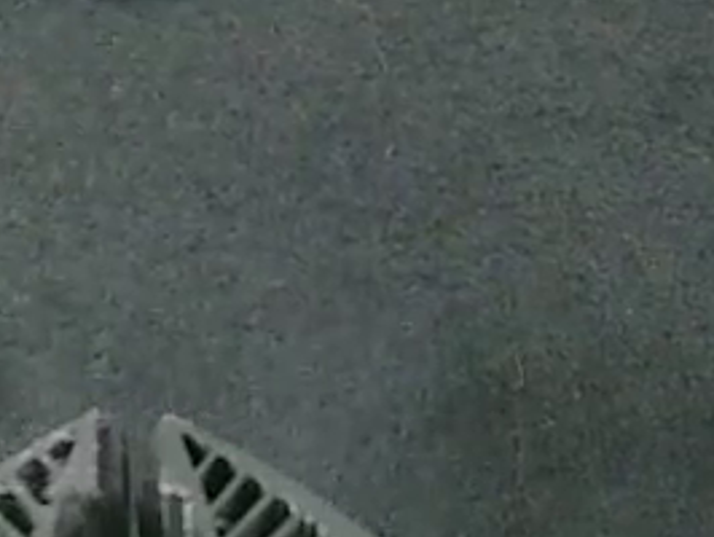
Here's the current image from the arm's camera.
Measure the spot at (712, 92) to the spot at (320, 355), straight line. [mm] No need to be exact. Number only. 86
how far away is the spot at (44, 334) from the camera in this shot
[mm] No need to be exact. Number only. 211
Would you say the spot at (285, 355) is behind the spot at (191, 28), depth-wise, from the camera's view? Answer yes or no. no
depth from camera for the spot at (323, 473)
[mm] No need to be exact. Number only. 199
